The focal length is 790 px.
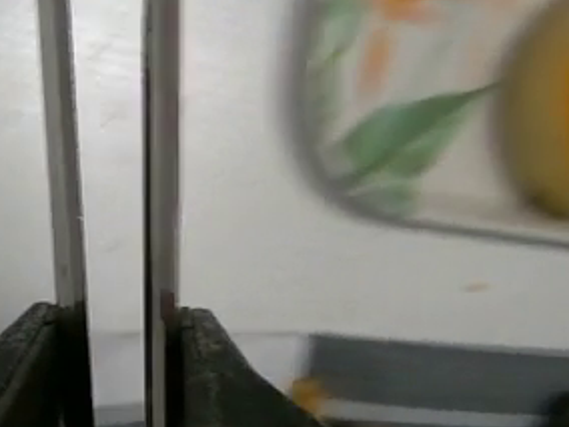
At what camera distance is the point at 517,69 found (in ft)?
0.99

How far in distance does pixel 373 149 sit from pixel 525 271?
0.09 m

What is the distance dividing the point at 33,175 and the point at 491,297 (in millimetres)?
184

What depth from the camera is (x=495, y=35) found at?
309 mm

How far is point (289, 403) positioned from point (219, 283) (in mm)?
175

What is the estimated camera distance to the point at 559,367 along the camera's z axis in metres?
0.33

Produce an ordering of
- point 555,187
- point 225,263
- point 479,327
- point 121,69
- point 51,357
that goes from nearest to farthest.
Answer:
1. point 51,357
2. point 121,69
3. point 225,263
4. point 555,187
5. point 479,327

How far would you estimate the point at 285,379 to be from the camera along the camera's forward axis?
279mm

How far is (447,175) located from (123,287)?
12.9 centimetres

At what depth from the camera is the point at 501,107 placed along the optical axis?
30.8cm

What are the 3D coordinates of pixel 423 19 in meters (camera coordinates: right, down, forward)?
(0.049, -0.069, 0.296)

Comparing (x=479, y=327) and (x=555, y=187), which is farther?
(x=479, y=327)

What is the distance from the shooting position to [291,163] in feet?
0.92

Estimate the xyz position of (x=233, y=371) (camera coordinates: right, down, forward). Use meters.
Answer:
(-0.007, 0.022, 0.107)

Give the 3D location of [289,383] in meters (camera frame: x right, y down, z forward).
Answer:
(0.001, 0.060, 0.280)

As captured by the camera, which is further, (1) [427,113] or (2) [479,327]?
(2) [479,327]

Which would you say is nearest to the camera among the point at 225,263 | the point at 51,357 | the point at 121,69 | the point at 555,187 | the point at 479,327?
the point at 51,357

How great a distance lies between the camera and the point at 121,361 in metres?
0.25

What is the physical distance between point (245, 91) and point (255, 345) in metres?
0.09

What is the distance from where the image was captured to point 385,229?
299mm

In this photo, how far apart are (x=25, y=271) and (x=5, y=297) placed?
0.034 feet

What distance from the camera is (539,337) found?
33.5cm

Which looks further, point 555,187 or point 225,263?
point 555,187
